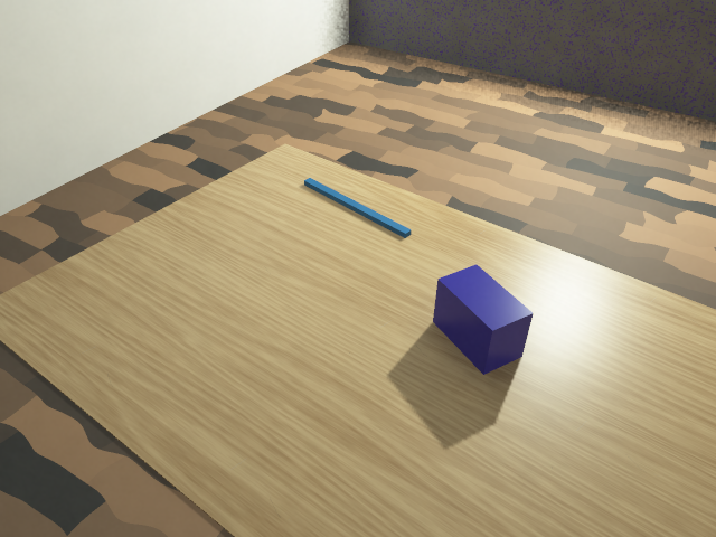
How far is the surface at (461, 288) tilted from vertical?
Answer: 90°
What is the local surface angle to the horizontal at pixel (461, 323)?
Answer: 90°
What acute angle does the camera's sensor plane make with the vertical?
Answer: 38°
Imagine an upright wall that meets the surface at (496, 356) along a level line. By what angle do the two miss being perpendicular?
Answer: 90°
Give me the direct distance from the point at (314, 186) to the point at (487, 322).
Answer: 12.2in
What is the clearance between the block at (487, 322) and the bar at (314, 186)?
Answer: 4.6in
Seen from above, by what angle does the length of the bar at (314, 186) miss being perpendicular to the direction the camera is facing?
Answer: 43°
